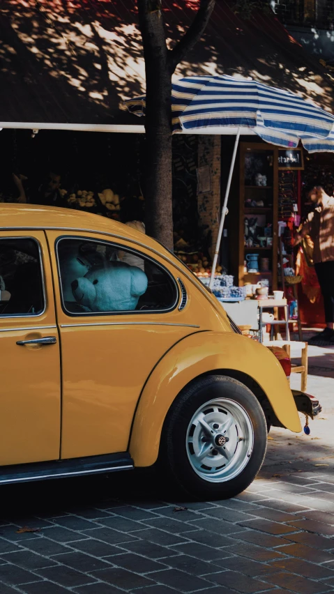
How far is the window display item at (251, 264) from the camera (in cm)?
1387.5
